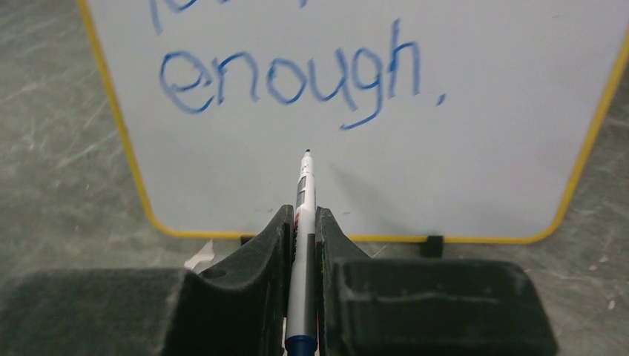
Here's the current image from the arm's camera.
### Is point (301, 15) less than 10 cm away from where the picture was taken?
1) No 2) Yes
1) No

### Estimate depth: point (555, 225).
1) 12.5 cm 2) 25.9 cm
2) 25.9 cm

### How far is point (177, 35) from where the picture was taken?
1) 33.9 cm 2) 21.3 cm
2) 21.3 cm

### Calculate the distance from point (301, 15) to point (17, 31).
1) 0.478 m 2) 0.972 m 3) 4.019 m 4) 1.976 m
1) 0.478 m

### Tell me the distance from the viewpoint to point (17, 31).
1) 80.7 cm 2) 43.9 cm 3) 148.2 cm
2) 43.9 cm

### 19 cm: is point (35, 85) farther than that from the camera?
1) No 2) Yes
2) Yes

